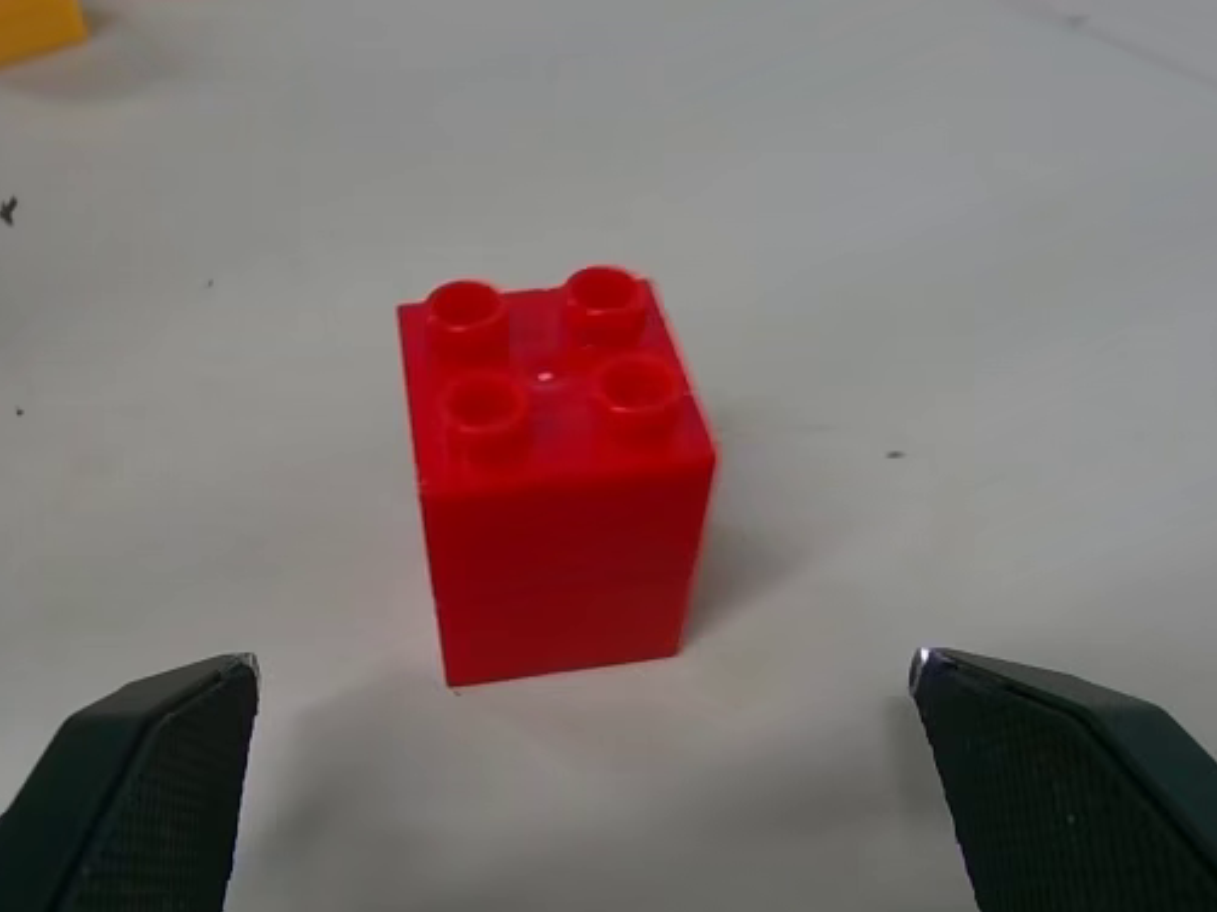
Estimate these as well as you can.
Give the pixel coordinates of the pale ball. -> I can't spot any pale ball.
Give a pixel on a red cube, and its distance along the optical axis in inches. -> (558, 471), 3.8 inches
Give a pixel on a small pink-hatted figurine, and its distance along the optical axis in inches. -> I don't see the small pink-hatted figurine anywhere in the frame.
